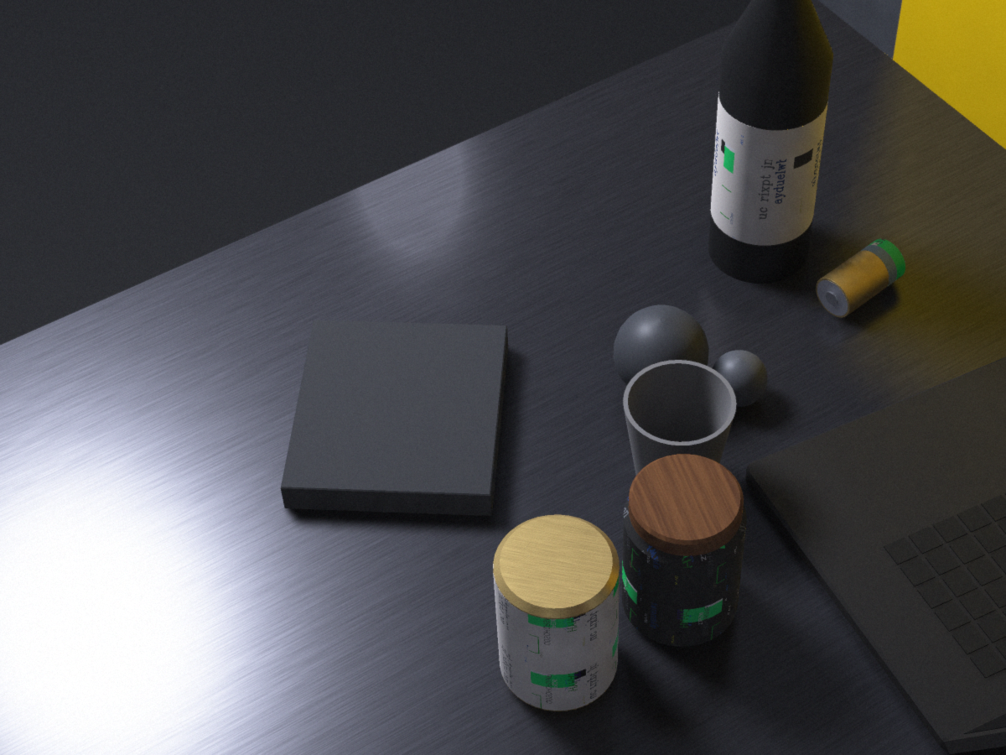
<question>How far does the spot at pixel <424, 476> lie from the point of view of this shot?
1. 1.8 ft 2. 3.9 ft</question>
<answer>2</answer>
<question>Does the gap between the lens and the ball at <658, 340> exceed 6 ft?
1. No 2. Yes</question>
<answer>1</answer>
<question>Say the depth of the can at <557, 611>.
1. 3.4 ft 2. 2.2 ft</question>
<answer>1</answer>
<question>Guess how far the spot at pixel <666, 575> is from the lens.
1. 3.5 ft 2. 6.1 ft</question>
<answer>1</answer>
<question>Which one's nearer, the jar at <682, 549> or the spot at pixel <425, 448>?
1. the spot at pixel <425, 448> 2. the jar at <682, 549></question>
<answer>2</answer>
